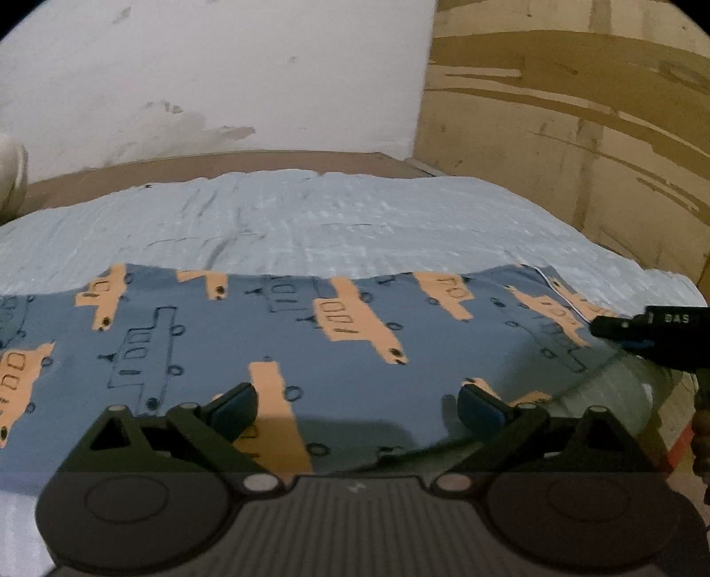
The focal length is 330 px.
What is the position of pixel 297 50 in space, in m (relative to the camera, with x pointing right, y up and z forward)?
(-0.247, 1.062, 1.030)

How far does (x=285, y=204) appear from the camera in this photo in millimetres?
433

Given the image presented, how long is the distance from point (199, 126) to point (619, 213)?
147.4cm

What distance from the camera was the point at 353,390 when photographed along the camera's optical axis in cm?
17.6

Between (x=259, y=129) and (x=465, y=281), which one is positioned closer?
(x=465, y=281)

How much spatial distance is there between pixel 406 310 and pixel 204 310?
5.81 inches

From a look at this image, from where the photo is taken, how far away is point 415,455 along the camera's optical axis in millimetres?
143

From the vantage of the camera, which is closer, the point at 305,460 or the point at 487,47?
the point at 305,460

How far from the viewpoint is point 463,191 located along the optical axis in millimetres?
613

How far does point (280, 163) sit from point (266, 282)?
91.2cm

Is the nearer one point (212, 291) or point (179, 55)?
point (212, 291)

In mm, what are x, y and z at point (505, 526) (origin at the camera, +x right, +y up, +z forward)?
(24, -35, 41)

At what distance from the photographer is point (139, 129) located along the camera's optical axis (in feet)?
3.280

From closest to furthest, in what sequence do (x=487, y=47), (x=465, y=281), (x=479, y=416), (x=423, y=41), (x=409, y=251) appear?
1. (x=479, y=416)
2. (x=465, y=281)
3. (x=409, y=251)
4. (x=487, y=47)
5. (x=423, y=41)

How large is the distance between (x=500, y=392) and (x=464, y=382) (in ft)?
0.077

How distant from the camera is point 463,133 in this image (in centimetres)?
107.9

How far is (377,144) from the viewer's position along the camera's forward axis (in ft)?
4.560

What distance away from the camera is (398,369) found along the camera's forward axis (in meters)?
0.194

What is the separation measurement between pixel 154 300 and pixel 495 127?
1119 millimetres

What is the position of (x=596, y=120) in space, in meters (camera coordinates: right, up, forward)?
(0.601, 0.472, 0.562)

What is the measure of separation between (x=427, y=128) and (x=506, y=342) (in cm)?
137.6

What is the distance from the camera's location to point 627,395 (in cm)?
18.0

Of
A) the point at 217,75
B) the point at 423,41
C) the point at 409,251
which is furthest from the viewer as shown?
the point at 423,41
